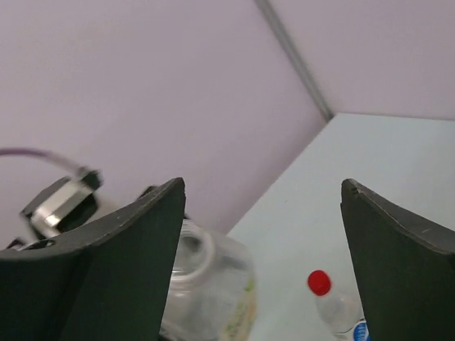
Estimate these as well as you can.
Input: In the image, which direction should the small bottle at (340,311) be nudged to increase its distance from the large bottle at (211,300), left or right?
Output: Right
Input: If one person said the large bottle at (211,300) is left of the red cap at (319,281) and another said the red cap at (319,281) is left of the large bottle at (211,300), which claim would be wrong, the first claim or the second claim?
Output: The second claim
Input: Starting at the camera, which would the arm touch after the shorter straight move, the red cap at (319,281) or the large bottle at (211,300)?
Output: The large bottle
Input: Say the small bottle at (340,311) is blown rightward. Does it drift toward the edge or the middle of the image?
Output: The edge
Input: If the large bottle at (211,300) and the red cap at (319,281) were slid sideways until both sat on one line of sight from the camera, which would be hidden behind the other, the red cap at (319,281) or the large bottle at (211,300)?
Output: The red cap
